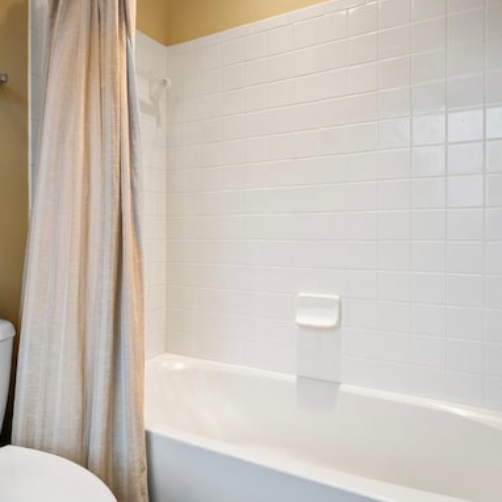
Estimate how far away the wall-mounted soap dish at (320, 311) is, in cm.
179.2
